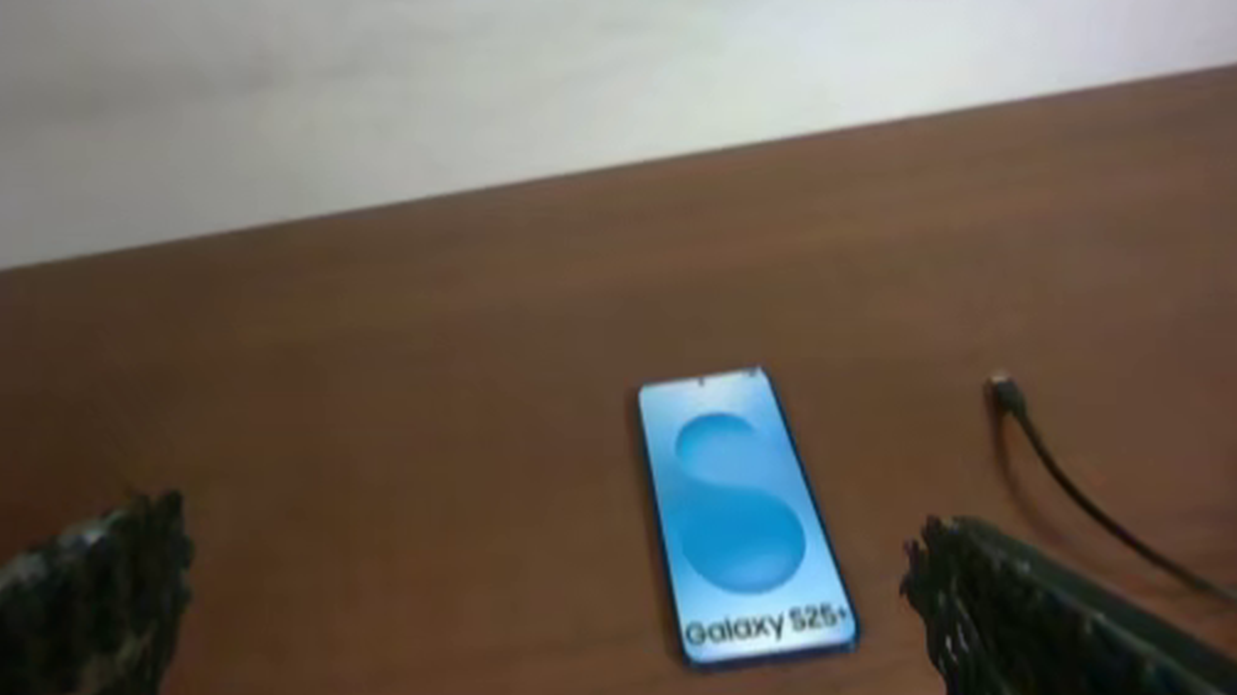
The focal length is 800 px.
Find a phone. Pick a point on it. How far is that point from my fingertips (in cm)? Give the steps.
Where the fingertips would meet: at (558, 553), depth ≈ 9.5 cm
Phone: at (757, 590), depth ≈ 35.1 cm
Ahead = object depth - fingertip depth = 35.1 - 9.5 = 25.6 cm
Right of the fingertips ≈ 8.5 cm
Down from the fingertips ≈ 10.7 cm
Straight-line distance = √(ahead² + right² + down²) = √(25.6² + 8.5² + 10.7²) = 29.0 cm
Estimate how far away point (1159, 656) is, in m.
0.064
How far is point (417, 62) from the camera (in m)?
0.583
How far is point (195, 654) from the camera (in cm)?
36.8
